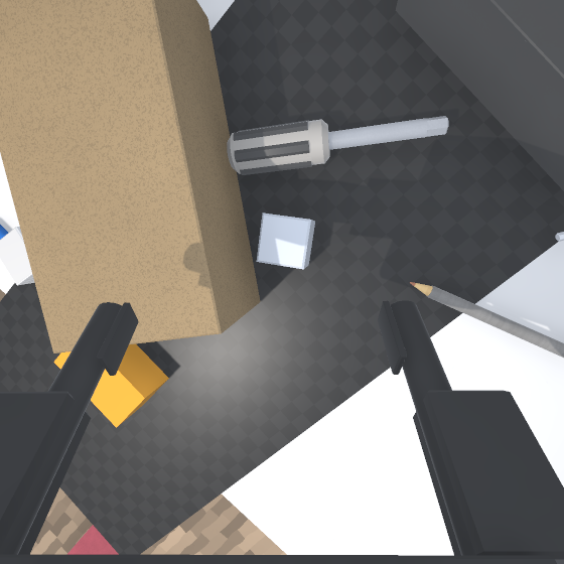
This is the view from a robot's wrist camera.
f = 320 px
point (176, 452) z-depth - 238 millimetres
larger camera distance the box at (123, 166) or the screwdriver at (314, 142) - The screwdriver
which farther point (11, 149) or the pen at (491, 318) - The pen at (491, 318)
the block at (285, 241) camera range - 172 millimetres
